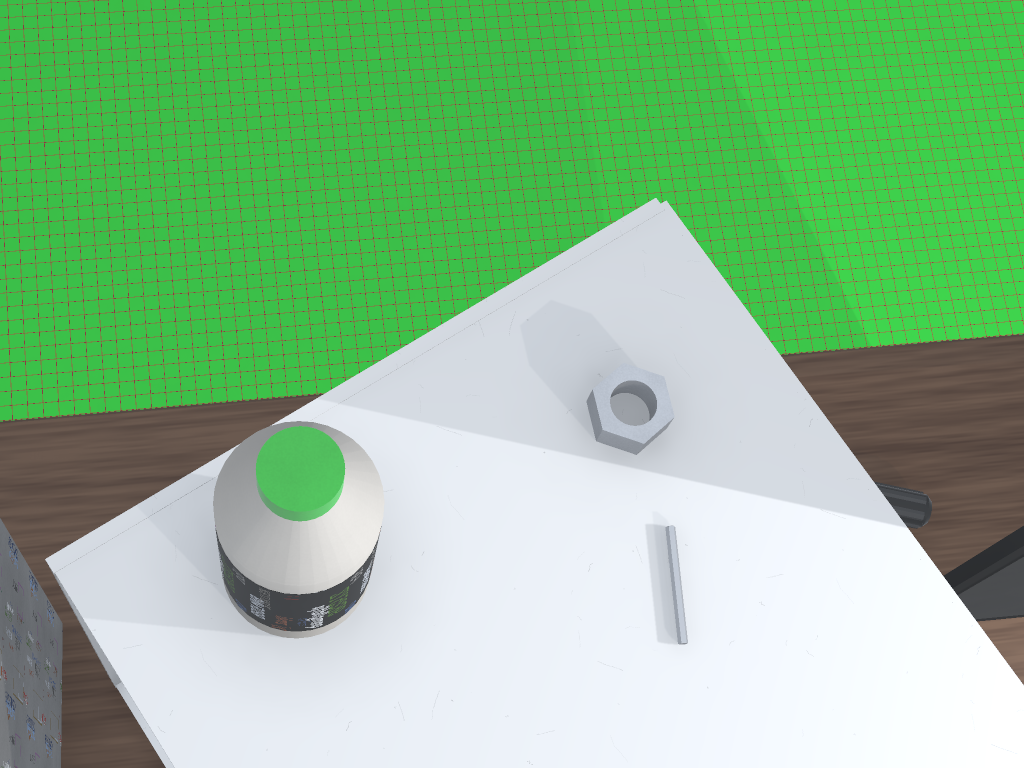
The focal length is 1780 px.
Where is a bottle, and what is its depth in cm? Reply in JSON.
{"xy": [297, 527], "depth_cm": 61.2}
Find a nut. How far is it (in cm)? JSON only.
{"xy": [636, 386], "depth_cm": 76.7}
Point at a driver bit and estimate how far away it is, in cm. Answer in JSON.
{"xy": [676, 585], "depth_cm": 74.7}
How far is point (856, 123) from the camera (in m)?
2.14
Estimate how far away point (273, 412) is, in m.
1.06
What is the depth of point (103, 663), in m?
0.92
